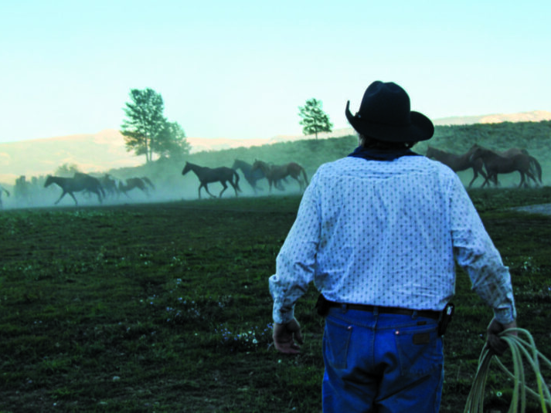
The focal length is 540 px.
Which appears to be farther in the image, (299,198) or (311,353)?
(299,198)

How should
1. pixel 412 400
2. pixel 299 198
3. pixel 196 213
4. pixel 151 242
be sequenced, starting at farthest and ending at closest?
1. pixel 299 198
2. pixel 196 213
3. pixel 151 242
4. pixel 412 400

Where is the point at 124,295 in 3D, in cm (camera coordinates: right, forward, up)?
(-273, 963, -160)

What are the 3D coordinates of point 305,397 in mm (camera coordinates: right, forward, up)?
(279, 4987, -1778)

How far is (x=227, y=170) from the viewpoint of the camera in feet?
142

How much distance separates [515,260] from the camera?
10.8 metres

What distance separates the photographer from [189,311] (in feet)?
26.6

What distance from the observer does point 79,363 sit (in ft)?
20.8

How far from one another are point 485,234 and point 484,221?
624 inches

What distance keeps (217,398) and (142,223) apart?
18.9 m

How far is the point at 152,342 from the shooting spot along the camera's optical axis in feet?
22.9

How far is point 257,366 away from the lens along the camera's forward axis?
602 centimetres

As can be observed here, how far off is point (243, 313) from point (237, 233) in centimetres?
995

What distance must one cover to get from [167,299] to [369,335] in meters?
7.05

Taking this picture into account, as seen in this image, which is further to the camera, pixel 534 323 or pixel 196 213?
pixel 196 213

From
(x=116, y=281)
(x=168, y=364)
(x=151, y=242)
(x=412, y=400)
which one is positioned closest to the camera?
(x=412, y=400)

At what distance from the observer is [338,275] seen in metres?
2.52

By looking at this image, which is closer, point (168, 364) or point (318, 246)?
point (318, 246)

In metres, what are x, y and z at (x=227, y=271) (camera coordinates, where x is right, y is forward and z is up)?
(-1.02, 11.36, -1.38)

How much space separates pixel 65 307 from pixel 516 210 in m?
16.2

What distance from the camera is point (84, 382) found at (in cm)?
567

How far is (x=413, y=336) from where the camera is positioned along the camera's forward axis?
7.75ft

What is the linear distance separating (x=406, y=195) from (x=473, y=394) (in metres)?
1.18
